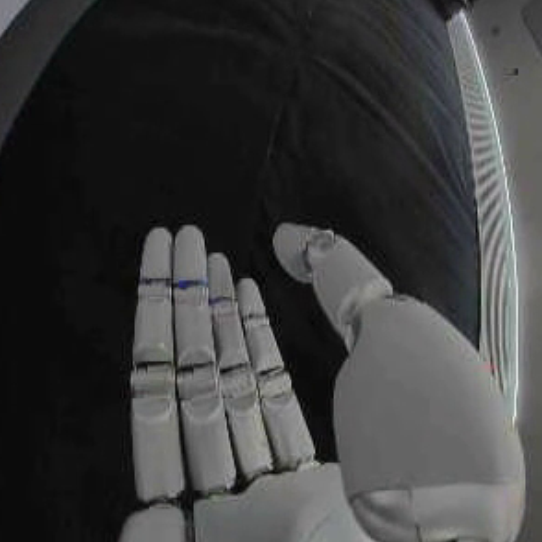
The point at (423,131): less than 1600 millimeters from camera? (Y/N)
Y
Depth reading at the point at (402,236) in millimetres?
~881 millimeters
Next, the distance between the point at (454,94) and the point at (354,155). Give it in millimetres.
~1343 millimeters
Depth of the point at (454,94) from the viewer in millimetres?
~1354 millimeters
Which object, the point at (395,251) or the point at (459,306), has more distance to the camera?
The point at (459,306)
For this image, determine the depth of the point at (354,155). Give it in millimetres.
~836 millimeters
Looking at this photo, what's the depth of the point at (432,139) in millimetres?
~1091 millimeters
